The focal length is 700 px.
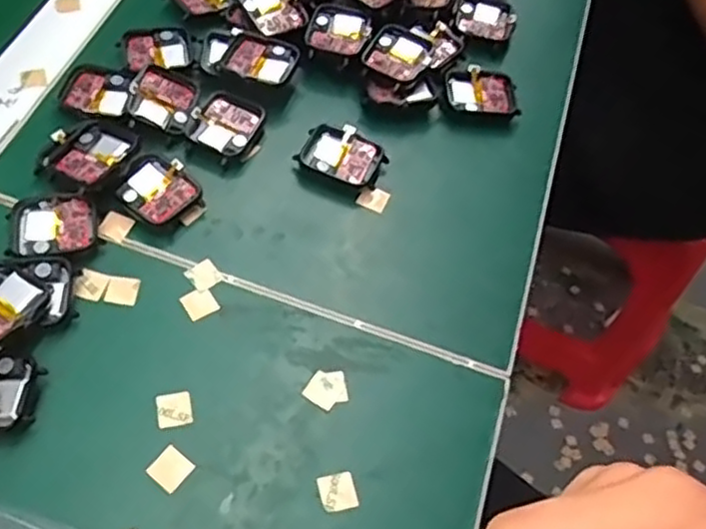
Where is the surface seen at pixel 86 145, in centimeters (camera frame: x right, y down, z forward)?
(-14.4, -6.5, 37.0)

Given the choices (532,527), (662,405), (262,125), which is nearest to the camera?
(532,527)

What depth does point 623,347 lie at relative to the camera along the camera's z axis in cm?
106.1

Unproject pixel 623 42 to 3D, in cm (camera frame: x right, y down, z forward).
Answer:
(22.6, -18.7, 61.2)

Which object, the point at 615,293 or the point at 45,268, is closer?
the point at 45,268

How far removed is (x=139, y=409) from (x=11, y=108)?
0.667ft

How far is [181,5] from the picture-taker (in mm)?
444

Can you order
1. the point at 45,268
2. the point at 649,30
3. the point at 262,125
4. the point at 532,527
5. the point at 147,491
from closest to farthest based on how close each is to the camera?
the point at 532,527
the point at 147,491
the point at 45,268
the point at 262,125
the point at 649,30

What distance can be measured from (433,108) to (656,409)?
0.93 m

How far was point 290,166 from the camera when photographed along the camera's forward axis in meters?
0.41

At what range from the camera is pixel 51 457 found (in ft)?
0.98

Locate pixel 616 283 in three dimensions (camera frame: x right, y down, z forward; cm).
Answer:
(47.9, 3.6, 132.9)

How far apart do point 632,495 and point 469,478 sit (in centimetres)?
11.8

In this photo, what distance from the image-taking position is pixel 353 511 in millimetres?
306

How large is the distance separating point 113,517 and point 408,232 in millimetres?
209

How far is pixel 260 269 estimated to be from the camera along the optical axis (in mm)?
364

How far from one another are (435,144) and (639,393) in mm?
923

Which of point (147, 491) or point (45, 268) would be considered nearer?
point (147, 491)

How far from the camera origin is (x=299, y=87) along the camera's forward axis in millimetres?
438

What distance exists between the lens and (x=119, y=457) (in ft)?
1.00

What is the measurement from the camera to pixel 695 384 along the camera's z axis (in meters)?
1.22

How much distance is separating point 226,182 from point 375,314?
113 mm

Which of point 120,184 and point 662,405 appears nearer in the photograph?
point 120,184
